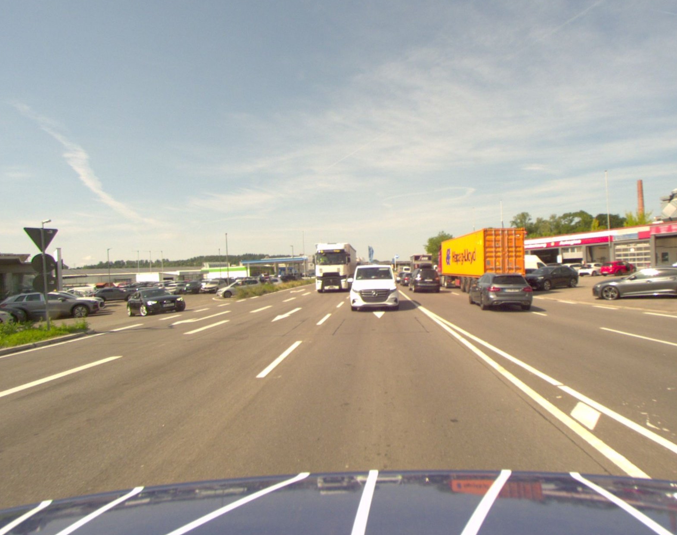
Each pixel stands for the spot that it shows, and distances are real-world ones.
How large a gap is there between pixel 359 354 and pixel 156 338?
22.8ft

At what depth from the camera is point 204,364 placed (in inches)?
308

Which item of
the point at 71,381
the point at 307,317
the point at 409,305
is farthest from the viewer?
the point at 409,305

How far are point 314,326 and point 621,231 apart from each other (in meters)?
51.8

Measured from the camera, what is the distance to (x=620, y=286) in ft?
53.8

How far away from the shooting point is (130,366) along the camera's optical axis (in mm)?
8282

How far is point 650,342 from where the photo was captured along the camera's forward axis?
324 inches

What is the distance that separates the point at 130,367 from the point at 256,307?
1279 centimetres

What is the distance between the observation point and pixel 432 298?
22445mm

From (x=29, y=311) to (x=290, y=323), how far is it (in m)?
18.2

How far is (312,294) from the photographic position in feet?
98.5

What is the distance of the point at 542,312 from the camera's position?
47.3 feet

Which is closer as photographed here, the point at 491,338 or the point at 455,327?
the point at 491,338

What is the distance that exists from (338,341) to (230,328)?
5186mm

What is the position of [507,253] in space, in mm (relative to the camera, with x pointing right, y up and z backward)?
(9489, 800, -21036)

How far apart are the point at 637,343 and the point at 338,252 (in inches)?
921

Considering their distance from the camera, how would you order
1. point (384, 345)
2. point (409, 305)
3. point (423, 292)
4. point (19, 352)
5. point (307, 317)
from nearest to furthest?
point (384, 345) < point (19, 352) < point (307, 317) < point (409, 305) < point (423, 292)

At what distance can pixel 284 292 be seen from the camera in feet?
113

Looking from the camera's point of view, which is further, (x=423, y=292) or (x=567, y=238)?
(x=567, y=238)

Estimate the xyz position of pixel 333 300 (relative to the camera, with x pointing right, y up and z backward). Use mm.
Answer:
(-169, -1971, -23568)

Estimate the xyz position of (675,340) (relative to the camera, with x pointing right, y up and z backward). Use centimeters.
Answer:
(789, -171, -841)

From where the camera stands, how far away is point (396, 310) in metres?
16.2

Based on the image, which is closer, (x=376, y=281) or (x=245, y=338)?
(x=245, y=338)
